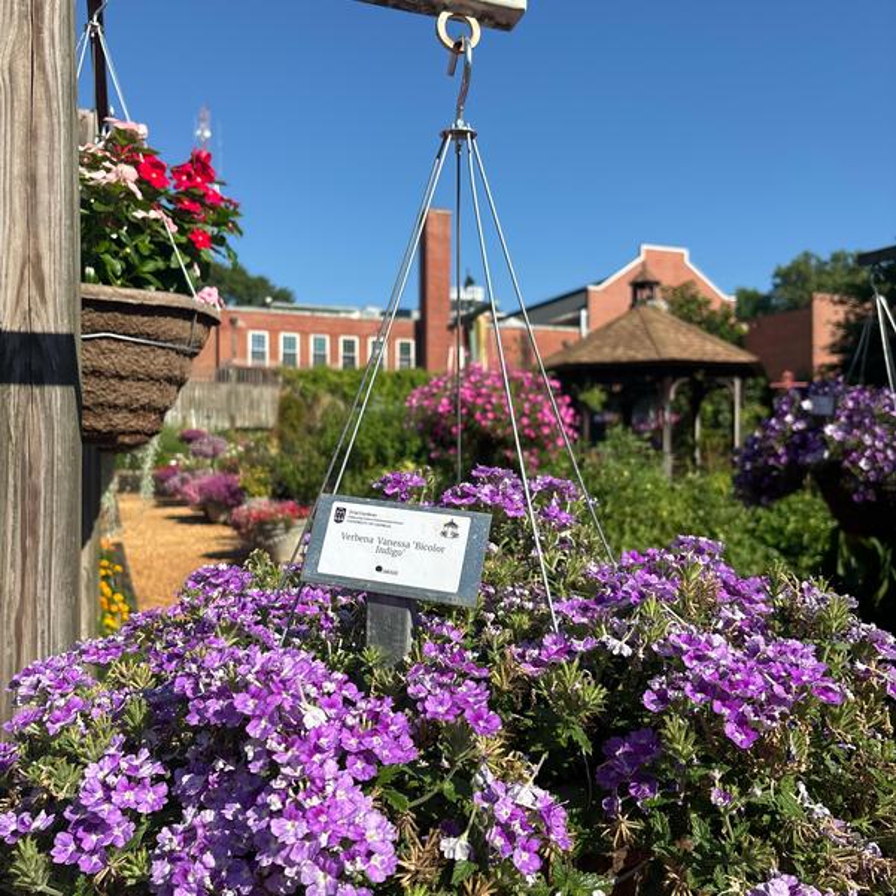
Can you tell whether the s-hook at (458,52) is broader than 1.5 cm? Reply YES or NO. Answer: YES
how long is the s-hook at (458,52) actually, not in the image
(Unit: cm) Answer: Looks like 13 cm.
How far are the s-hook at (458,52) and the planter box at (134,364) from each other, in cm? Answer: Around 56 cm, point to point.
